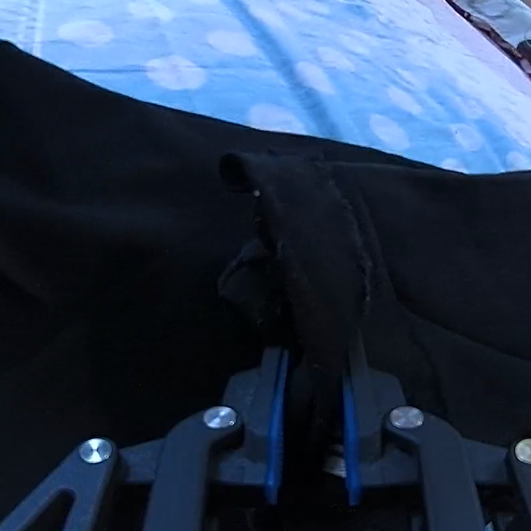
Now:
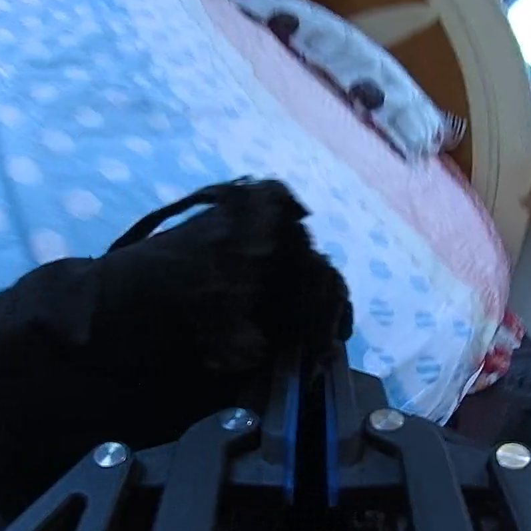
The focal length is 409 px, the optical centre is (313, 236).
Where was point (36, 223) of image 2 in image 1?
[297, 57]
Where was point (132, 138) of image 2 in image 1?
[357, 31]
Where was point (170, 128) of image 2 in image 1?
[388, 34]
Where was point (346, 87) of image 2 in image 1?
[513, 46]
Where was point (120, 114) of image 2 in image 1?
[340, 10]
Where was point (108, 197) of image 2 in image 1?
[357, 62]
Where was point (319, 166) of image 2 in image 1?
[518, 98]
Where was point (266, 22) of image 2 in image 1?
out of view
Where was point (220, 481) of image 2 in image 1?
on the gripper
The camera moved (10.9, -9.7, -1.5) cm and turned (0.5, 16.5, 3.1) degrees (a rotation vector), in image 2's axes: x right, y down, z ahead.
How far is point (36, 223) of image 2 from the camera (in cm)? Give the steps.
Same point in image 1: (297, 57)
Lens distortion: too large to triangulate
Depth ≈ 24.0 cm
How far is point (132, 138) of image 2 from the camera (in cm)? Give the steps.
Same point in image 1: (357, 31)
Lens distortion: too large to triangulate
Depth ≈ 36.5 cm
